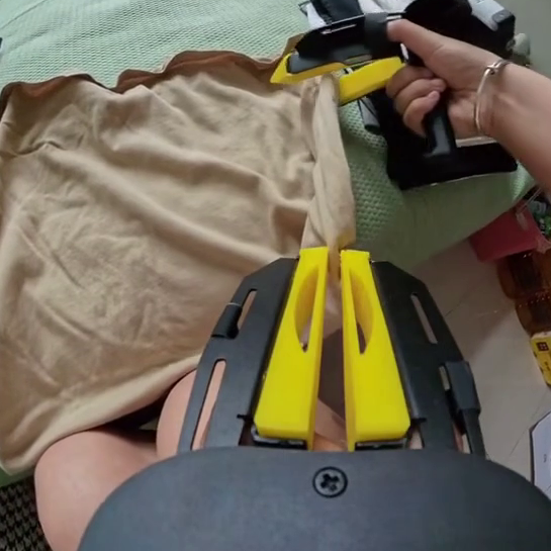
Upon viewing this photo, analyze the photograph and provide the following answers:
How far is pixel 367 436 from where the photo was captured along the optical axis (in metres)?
0.060

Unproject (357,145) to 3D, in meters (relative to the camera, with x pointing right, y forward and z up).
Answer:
(0.095, 0.313, 0.161)

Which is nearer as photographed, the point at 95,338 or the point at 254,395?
the point at 254,395

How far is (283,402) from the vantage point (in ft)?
0.228

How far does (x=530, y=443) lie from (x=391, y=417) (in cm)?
152.6

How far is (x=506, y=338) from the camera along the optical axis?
934 millimetres

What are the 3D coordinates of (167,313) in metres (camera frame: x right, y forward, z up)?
(-0.094, 0.239, -0.033)

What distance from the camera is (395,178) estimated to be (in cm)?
31.0

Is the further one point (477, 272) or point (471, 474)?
point (477, 272)

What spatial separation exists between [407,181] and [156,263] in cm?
29.0

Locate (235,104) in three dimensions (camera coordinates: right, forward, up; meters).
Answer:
(-0.055, 0.298, 0.197)

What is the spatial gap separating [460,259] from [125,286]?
1164mm

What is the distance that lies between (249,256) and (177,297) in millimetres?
73

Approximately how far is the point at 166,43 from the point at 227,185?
10.58 inches

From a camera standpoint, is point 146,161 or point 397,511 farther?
point 146,161

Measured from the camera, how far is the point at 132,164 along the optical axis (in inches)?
10.01

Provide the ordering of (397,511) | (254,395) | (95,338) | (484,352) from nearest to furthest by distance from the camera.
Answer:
(397,511) → (254,395) → (95,338) → (484,352)

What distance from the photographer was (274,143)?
0.955 ft

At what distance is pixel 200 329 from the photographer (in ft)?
0.806

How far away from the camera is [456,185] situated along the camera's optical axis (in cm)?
34.9

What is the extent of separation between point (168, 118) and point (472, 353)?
116.3 centimetres

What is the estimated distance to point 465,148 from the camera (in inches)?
11.80

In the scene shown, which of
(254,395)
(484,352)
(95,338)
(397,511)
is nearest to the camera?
(397,511)
